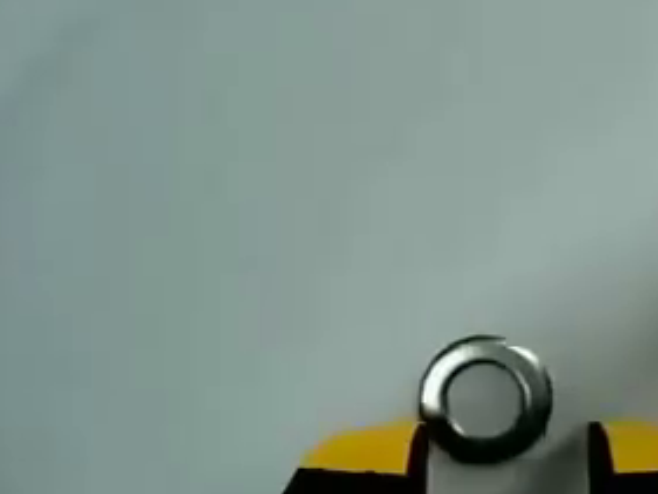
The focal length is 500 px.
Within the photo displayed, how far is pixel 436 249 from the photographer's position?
152mm

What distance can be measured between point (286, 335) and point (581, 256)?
3.86 inches

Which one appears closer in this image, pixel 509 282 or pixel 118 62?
pixel 509 282

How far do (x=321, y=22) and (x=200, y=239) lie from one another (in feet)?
0.321

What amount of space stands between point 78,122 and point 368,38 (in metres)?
0.164

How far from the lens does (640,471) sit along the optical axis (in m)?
0.073

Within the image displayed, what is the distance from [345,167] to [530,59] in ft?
0.245

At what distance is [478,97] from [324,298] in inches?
3.34

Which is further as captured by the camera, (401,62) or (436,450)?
(401,62)

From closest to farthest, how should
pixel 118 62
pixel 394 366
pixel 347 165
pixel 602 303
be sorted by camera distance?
1. pixel 602 303
2. pixel 394 366
3. pixel 347 165
4. pixel 118 62

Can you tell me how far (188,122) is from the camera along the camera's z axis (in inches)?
8.04

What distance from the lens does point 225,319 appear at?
0.176 meters

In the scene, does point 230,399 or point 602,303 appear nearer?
point 602,303

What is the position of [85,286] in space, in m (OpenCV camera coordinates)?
(-0.114, 0.019, 0.209)

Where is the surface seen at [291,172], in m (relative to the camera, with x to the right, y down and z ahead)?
(-0.014, -0.026, 0.178)

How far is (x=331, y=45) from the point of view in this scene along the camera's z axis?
18.5cm

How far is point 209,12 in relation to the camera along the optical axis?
0.718ft

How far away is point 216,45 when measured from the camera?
21.0cm

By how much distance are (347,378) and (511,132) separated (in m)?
0.095

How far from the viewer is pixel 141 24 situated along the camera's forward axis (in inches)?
9.39

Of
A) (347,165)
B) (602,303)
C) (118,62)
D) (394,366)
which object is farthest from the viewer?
(118,62)

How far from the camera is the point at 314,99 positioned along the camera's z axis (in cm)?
18.2

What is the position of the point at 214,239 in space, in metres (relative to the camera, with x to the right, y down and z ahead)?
(-0.044, -0.002, 0.185)
